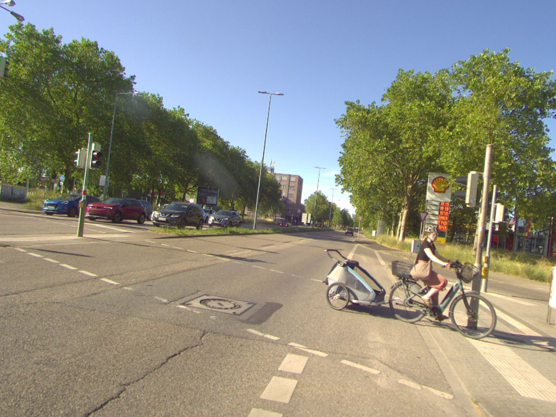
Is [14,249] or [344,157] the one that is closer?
[14,249]

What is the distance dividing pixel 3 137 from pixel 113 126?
994 cm

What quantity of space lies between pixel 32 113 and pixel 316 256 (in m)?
42.8

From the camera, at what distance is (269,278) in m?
9.88

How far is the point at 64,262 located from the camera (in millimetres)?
8230

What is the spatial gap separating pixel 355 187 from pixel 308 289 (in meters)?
41.9

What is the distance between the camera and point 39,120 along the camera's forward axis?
42534 millimetres

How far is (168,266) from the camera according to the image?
9.37m

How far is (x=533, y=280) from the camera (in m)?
20.5

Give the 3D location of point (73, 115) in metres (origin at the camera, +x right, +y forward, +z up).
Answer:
(-21.15, 41.87, 9.24)

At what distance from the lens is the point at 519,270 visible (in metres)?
21.3

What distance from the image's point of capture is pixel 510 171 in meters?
23.2

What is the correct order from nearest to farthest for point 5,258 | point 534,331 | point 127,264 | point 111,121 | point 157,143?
point 534,331 → point 5,258 → point 127,264 → point 111,121 → point 157,143

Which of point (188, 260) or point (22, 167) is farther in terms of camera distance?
point (22, 167)

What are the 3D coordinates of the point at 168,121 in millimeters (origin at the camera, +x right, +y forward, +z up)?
(-14721, 53773, 11308)

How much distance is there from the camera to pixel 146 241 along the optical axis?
46.8 ft

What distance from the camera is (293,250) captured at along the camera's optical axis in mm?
19776

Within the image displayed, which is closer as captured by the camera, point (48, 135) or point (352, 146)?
point (352, 146)

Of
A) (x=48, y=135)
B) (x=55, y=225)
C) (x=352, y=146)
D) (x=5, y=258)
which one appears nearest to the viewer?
(x=5, y=258)

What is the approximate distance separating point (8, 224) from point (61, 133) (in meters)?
29.9

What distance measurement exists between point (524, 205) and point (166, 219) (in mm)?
21637

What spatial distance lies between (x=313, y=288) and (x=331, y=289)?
158 centimetres

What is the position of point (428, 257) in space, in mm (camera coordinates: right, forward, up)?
(2590, 6461, -822)
